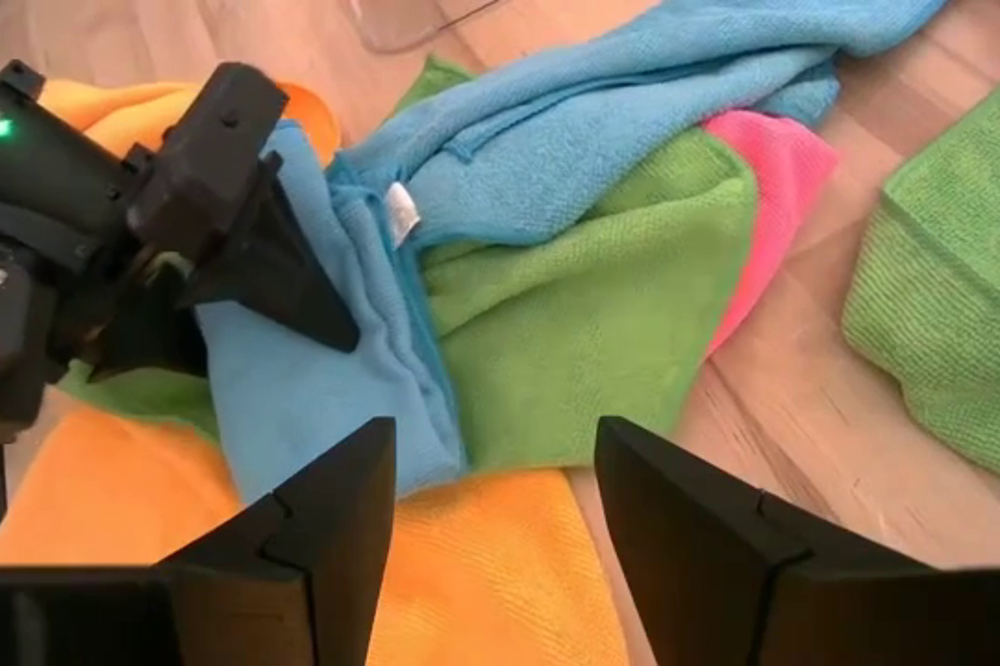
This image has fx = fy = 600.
**Down or up in the picture: which way must the small microfiber towel at (497, 591) go to end up at the blue cloth at (299, 391)?**
up

**The pink towel at (789, 156) to the left of the fingertips? Yes or no?**
no

**To get to the small microfiber towel at (497, 591) in this view, which way must the pink towel at (789, 156) slide, left or right?**
left

**what side of the gripper is the blue cloth at (299, 391) on, horizontally speaking, in this image?**
left

**Does a leftward translation of the gripper move it toward the green towel at (575, 317)? Yes or no?**
no

